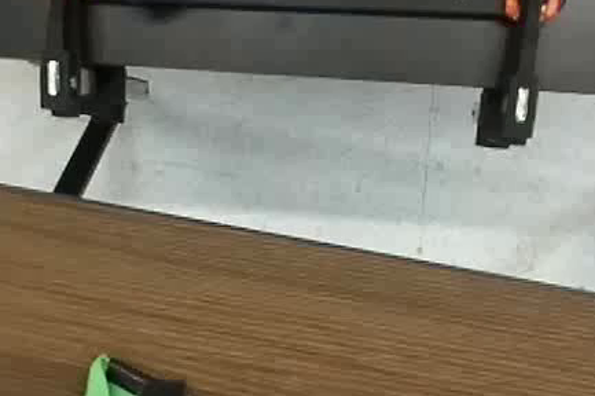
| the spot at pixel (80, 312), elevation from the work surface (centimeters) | 0 |
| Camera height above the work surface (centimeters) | 63 |
